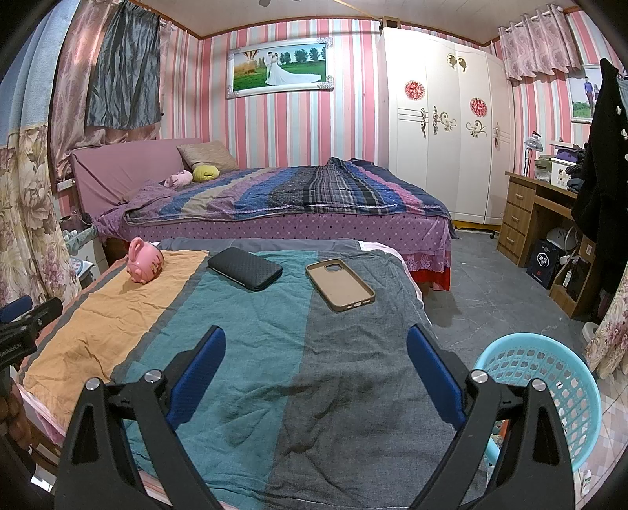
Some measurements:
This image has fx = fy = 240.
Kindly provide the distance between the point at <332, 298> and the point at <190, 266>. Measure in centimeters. 31.6cm
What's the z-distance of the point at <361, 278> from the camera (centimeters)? 41.1cm
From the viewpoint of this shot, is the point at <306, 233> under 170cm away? yep
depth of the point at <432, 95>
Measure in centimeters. 176.7cm
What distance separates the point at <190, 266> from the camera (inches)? 18.7in
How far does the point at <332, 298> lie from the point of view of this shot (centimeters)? 37.5cm
